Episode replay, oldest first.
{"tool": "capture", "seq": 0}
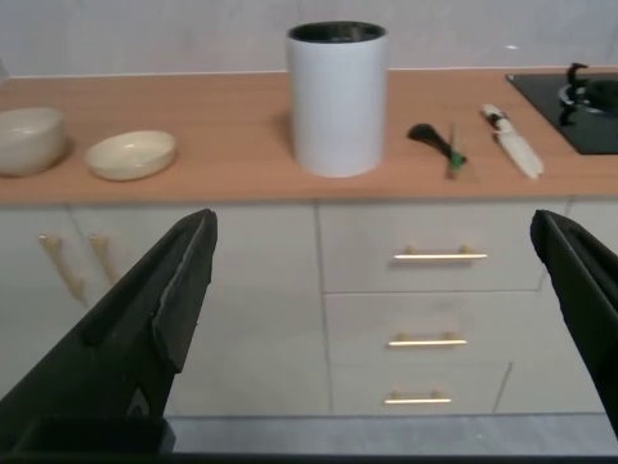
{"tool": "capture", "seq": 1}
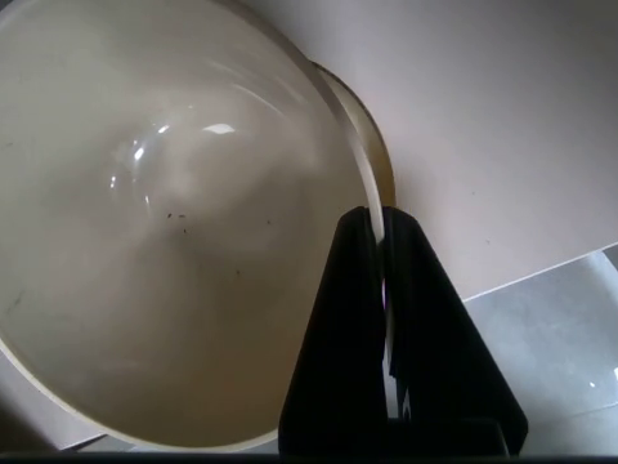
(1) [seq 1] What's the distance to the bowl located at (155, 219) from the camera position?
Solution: About 202 mm
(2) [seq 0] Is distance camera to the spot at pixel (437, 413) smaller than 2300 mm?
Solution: Yep
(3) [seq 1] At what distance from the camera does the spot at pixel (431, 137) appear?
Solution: About 204 mm
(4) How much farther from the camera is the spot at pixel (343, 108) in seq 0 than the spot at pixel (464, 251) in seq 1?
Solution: 356 mm
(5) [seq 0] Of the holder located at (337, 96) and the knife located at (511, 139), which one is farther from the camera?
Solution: The knife
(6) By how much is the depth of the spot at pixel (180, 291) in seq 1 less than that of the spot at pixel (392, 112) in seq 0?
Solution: 598 mm
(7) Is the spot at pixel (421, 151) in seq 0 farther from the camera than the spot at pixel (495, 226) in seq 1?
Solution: Yep
